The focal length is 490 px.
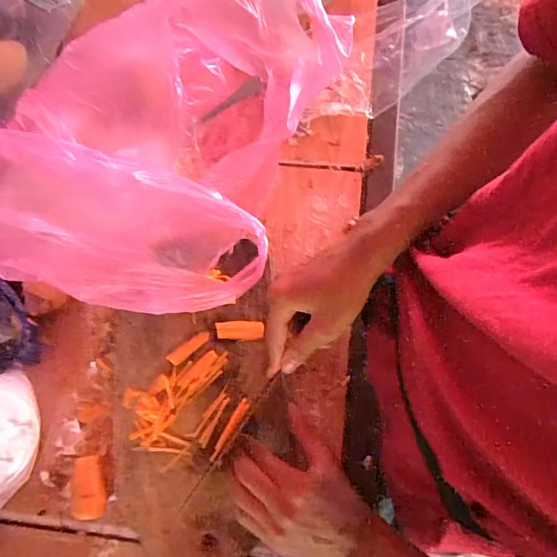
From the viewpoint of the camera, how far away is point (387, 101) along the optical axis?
1.786 feet

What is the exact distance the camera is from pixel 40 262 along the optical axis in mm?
401

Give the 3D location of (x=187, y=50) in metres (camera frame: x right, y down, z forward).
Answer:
(-0.103, -0.261, 0.550)

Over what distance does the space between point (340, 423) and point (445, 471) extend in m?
0.154

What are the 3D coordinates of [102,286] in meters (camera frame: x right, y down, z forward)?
(-0.139, 0.006, 0.395)

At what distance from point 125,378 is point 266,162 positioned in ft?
0.851

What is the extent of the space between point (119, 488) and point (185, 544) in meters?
0.079

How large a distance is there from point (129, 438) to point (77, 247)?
7.89 inches

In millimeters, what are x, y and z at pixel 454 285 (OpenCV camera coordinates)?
(110, 4, 300)

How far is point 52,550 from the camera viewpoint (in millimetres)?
486

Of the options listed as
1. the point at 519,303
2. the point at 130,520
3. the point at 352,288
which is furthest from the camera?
the point at 130,520

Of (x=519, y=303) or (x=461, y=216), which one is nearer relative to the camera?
(x=519, y=303)

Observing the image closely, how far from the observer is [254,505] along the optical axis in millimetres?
417

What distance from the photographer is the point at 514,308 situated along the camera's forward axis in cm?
24.8

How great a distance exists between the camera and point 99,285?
39.5cm

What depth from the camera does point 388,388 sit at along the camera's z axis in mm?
447

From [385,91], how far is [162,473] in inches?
18.49

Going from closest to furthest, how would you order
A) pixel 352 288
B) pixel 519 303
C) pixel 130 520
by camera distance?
pixel 519 303 → pixel 352 288 → pixel 130 520

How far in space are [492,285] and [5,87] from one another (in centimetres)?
57.7

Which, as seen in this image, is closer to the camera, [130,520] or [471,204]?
[471,204]

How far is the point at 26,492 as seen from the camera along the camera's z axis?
0.501 meters

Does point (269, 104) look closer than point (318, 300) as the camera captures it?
No

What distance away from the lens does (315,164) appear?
1.819 feet
